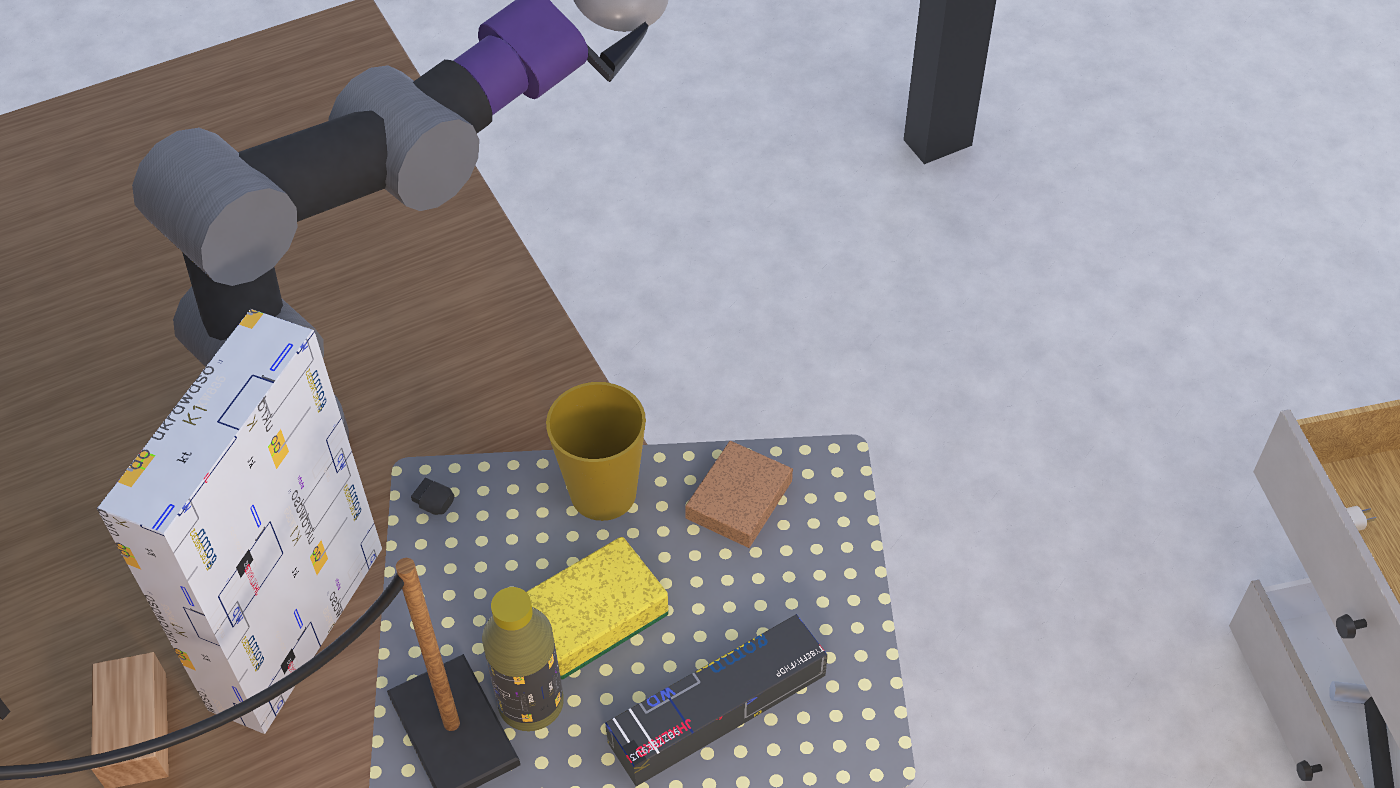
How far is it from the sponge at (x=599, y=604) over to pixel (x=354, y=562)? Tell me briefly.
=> Roughly 0.7 feet in a straight line.
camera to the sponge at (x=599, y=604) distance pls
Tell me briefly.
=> Maybe 4.5 feet.
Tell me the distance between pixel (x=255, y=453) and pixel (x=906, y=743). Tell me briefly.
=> Somewhere around 1.8 feet.
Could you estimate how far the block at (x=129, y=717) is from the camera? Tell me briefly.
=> Looks like 4.3 feet.
